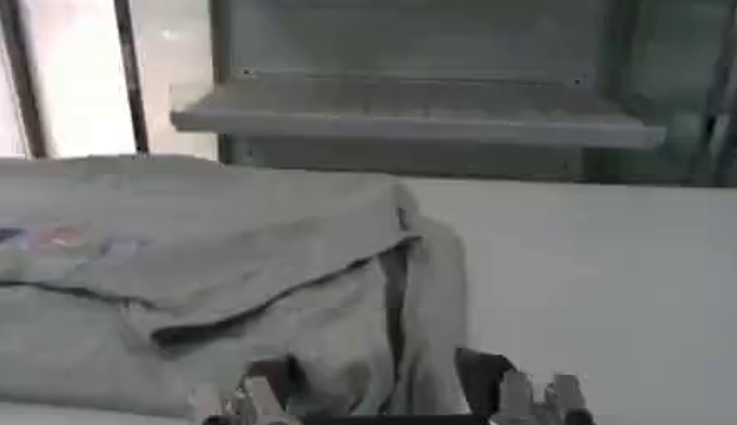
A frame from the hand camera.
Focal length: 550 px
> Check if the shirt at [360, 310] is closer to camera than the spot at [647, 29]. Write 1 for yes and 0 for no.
1
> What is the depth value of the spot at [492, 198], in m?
About 0.454 m from the camera.
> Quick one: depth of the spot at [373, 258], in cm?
Somewhere near 33.0 cm.
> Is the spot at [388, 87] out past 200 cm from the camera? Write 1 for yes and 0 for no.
0
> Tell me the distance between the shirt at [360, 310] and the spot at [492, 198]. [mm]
The distance is about 211 mm.
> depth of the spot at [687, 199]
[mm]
Around 462 mm.
